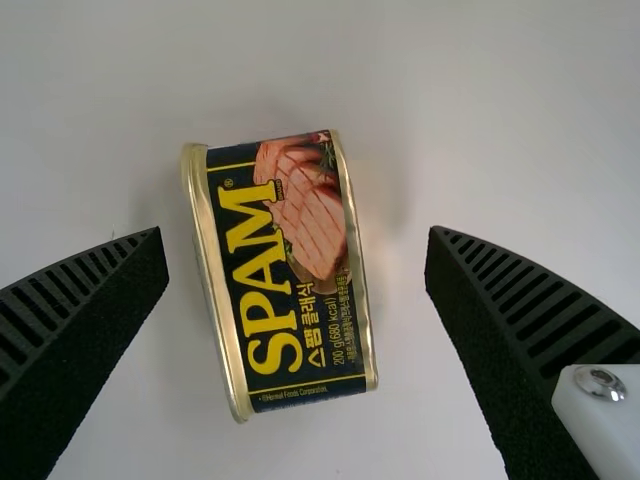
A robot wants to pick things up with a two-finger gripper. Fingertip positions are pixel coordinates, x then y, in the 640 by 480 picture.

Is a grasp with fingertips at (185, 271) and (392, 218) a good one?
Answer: Yes

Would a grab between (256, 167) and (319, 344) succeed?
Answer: No

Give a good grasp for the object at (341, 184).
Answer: [[195, 275], [384, 244]]

